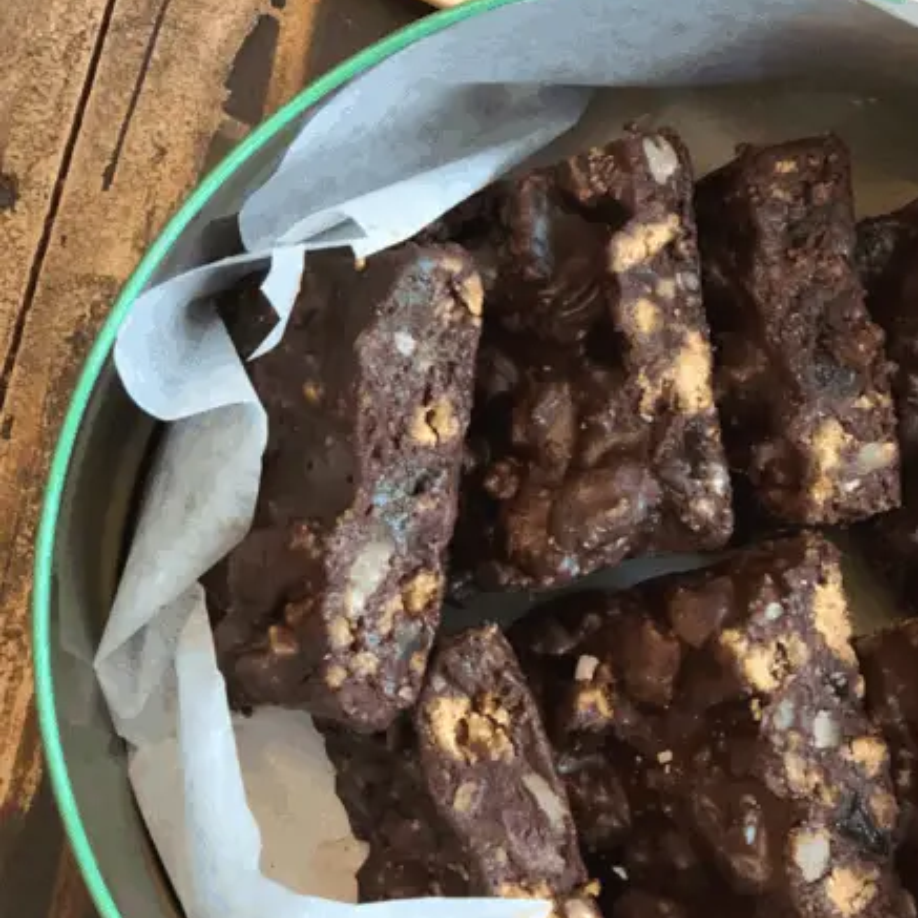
Need the chocolate bar piece with nuts at (351, 486)'s length. (in centimetres) Just the number.
7.3

I want to know how far the chocolate bar piece with nuts at (351, 486) is from the camera. (in centimetres) Just the number.
37.1

